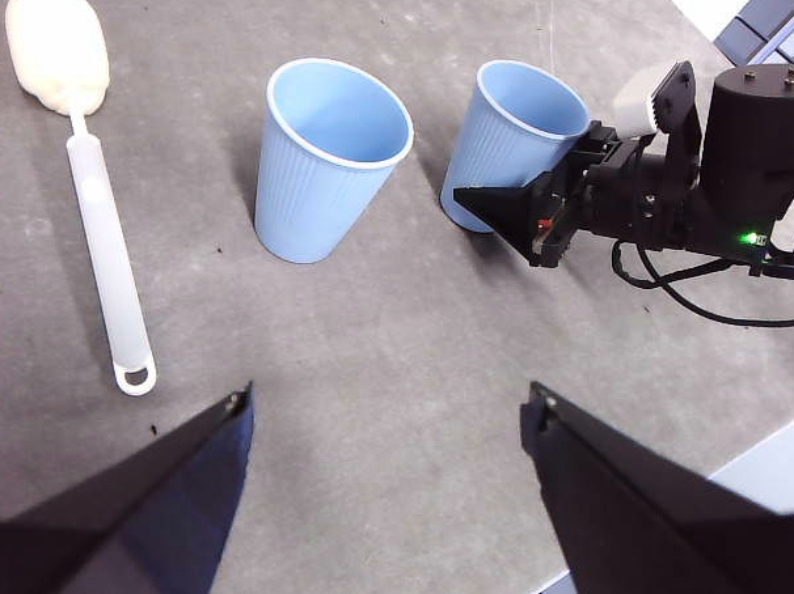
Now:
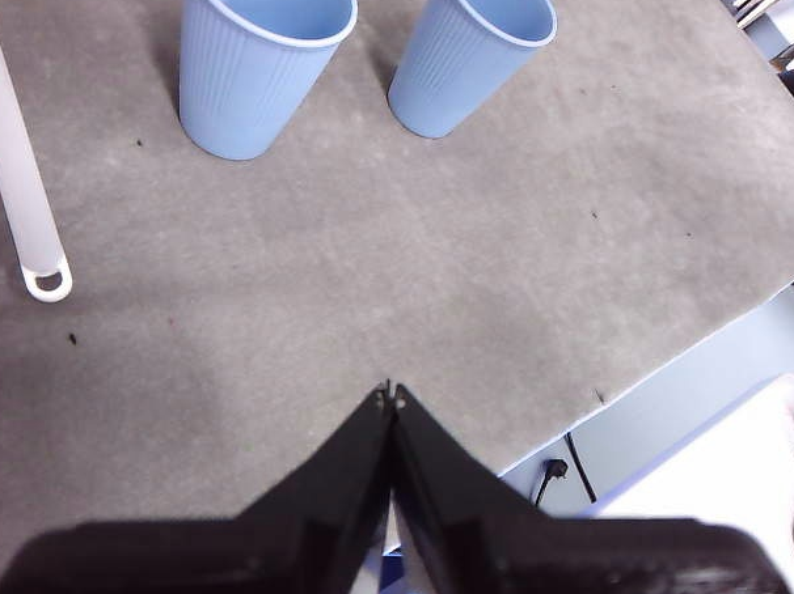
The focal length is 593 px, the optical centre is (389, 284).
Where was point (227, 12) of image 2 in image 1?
[301, 142]
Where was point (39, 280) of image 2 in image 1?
[128, 375]
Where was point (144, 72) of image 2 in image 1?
[225, 188]
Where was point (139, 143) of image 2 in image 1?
[219, 250]
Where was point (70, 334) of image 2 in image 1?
[152, 425]
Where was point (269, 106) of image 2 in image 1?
[334, 217]
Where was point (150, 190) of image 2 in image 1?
[226, 292]
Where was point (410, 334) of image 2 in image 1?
[464, 428]
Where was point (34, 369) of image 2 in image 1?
[119, 458]
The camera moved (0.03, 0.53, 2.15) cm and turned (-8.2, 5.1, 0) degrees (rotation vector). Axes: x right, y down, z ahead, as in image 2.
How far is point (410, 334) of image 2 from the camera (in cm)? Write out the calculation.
Match in image 1: (464, 428)
Lens distortion: small
With the camera's turn undone = (464, 428) rotated by (8.2, -5.1, 0) degrees = (410, 340)
Disparity in y = 340 - 334 = 6 px, too small to triangulate
Depth by eye ≈ 35.8 cm
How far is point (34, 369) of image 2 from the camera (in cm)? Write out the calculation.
Match in image 1: (119, 458)
Lens distortion: small
With the camera's turn undone = (119, 458) rotated by (8.2, -5.1, 0) degrees = (62, 375)
Disparity in x = 62 - 34 = 28 px
Pixels from centre = 62 - 389 = -327 px
Depth = (focal length * move right - pixels from centre * move ahead) / disparity = (593 * 0.03 - (-327) * 2.15) / 28 = (17.79 - (-703.05)) / 28 = 720.84 / 28 = 25.7 cm
